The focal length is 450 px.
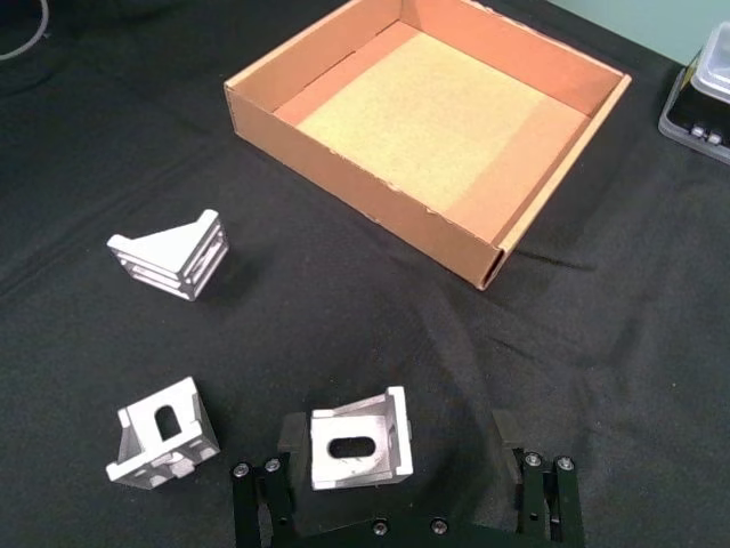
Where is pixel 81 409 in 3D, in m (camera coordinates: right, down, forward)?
(-0.135, 0.064, 0.213)

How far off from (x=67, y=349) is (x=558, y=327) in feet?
0.869

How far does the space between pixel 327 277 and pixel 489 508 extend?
144 millimetres

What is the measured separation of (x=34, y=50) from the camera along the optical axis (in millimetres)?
334

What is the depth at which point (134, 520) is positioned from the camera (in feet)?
0.633

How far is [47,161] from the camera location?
0.285 meters

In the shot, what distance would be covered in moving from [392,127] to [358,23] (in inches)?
3.82

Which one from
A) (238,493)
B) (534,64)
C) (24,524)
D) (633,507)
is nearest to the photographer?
(238,493)

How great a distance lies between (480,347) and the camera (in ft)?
0.814

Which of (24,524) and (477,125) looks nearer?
(24,524)

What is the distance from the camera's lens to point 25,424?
208 millimetres

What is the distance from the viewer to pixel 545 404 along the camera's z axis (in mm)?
235

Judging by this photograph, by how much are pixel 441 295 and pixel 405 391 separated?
0.062 metres

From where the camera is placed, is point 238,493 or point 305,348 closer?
point 238,493

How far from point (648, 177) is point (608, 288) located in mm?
112

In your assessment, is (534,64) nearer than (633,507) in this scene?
No

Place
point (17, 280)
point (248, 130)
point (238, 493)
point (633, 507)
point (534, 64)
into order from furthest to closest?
point (534, 64) > point (248, 130) > point (17, 280) > point (633, 507) > point (238, 493)

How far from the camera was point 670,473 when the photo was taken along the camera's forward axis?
224mm

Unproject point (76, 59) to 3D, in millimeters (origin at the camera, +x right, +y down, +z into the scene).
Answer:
(-216, -162, 334)

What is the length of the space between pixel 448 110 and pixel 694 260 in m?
0.197

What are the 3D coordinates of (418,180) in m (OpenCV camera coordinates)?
(0.036, -0.063, 0.301)

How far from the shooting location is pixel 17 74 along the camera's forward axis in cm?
32.0

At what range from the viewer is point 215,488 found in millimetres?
202
